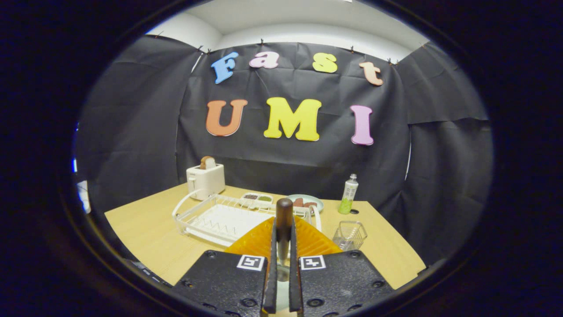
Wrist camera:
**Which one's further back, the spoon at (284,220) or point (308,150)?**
point (308,150)

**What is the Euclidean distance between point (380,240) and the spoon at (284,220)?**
roughly 48.2 centimeters

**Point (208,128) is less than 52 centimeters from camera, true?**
no

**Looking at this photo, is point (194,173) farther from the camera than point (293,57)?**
no

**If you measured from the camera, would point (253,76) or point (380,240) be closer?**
point (380,240)

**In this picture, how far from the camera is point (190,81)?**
roughly 77.4 centimeters

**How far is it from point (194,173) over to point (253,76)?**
roughly 81.2 centimeters

